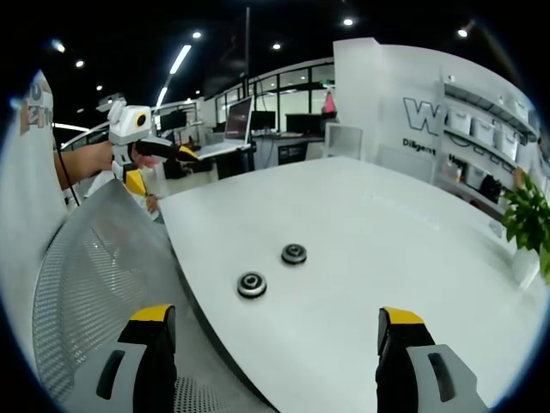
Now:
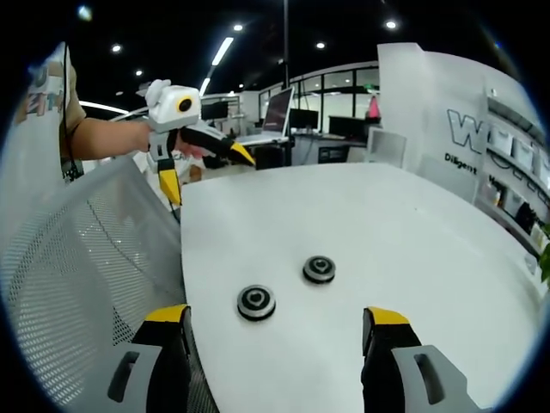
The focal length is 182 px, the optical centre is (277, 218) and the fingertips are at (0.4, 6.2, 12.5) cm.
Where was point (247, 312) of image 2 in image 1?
[246, 292]
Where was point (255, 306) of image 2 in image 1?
[251, 287]
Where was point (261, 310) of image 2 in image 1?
[256, 289]
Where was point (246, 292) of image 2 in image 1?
[243, 278]
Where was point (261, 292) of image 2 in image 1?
[255, 276]
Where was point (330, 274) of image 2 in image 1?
[303, 256]
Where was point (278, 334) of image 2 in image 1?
[273, 305]
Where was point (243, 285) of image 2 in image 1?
[239, 272]
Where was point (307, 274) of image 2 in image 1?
[284, 258]
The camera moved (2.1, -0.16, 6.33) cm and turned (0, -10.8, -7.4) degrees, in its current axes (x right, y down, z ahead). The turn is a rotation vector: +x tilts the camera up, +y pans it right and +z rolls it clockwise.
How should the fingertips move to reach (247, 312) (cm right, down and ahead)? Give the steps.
Match in image 1: (246, 292)
Lens distortion: small
With the camera's turn undone = (246, 292) rotated by (0, 10.8, 7.4) degrees = (271, 288)
Disparity in x = 271 - 247 = 24 px
Pixels from centre = 271 - 277 = -6 px
Depth = (focal length * move right - pixels from centre * move ahead) / disparity = (182 * 2.1 - (-6) * 6.33) / 24 = (382.2 - (-37.98)) / 24 = 420.18 / 24 = 17.5 cm
Right of the camera ~ -3.1 cm
Down from the camera ~ 10.1 cm
Offset = (right, down, depth) - fingertips = (-3.1, 10.1, 17.5) - (0.4, 6.2, 12.5) = (-3.5, 3.9, 5.0) cm
Between the fingers? no
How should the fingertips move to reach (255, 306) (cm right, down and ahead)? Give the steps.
Match in image 1: (251, 287)
Lens distortion: small
With the camera's turn undone = (251, 287) rotated by (0, 10.8, 7.4) degrees = (277, 284)
Disparity in x = 277 - 255 = 22 px
Pixels from centre = 277 - 277 = 0 px
Depth = (focal length * move right - pixels from centre * move ahead) / disparity = (182 * 2.1 - 0 * 6.33) / 22 = (382.2 - 0) / 22 = 382.2 / 22 = 17.4 cm
Right of the camera ~ -2.3 cm
Down from the camera ~ 9.2 cm
Offset = (right, down, depth) - fingertips = (-2.3, 9.2, 17.4) - (0.4, 6.2, 12.5) = (-2.7, 3.0, 4.9) cm
Between the fingers? no
